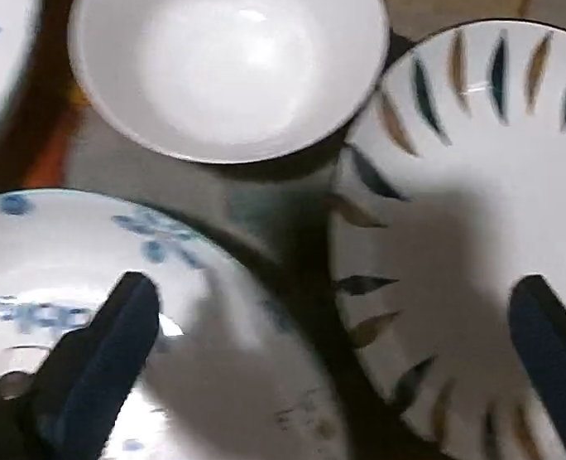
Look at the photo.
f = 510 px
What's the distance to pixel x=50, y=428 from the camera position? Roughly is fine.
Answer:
Approximately 0.08 m.
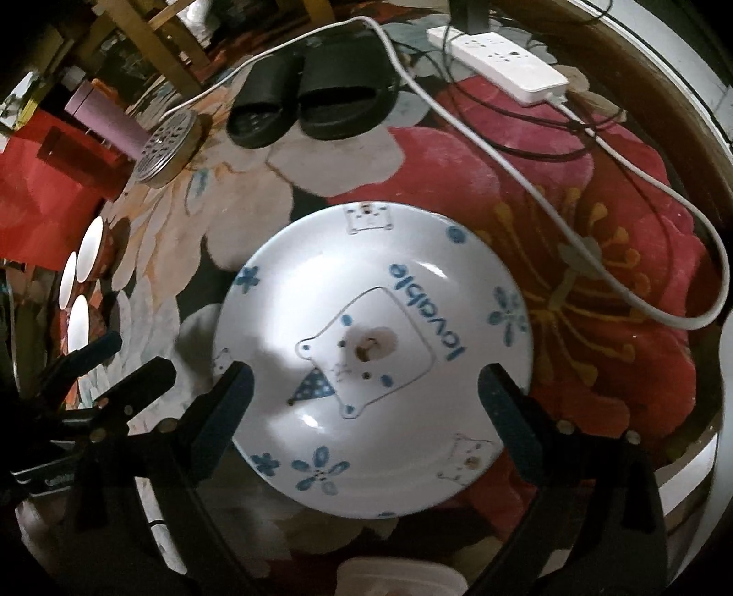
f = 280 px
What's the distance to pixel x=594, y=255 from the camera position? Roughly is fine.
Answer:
Approximately 0.18 m.
